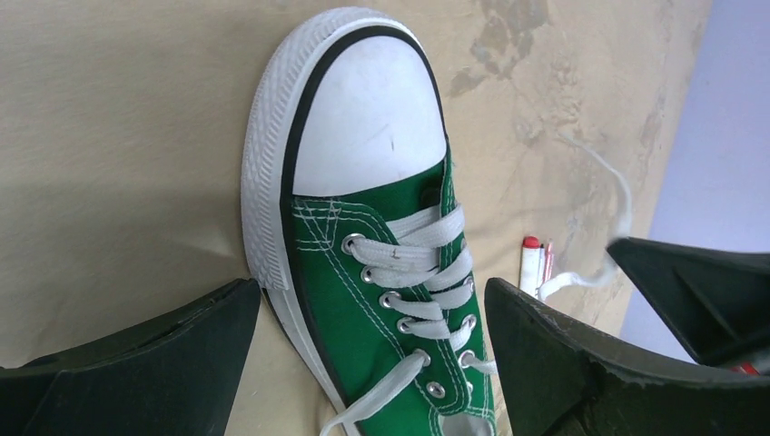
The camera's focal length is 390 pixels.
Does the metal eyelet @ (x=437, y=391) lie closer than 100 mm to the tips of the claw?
Yes
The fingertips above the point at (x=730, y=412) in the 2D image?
Yes
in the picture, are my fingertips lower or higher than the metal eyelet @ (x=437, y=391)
Higher
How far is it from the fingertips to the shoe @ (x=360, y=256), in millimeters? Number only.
14
